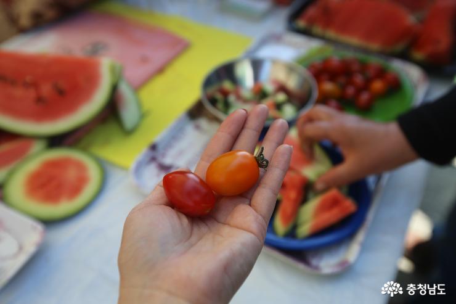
(1) What's the straight distance from the blue plastic tray located at (334, 230) over to the stainless steel bowl located at (263, 74), in metres?
Solution: 0.347 metres
(2) Along the camera's depth axis, how much farther is the stainless steel bowl located at (263, 74) than the blue plastic tray located at (334, 230), in metres?
Solution: 0.238 metres
(3) Estimate the camera's range to the watermelon slice located at (53, 184). Give it in metres.
Solution: 0.696 metres
(4) Given the spot at (94, 25) and the spot at (313, 187), return the one farther from the camera.
Solution: the spot at (94, 25)
(5) Report the depth value at the spot at (335, 134). Give it in metres.
Solution: 0.662 metres
(6) distance from camera to the spot at (44, 118), in metres?
Solution: 0.777 metres
(7) The watermelon slice located at (53, 184) and the spot at (313, 187): distance, in metres?
Solution: 0.366 metres
(8) Next, the distance between the spot at (44, 118) and the spot at (335, 134). Give it in metres.
Solution: 0.453 metres
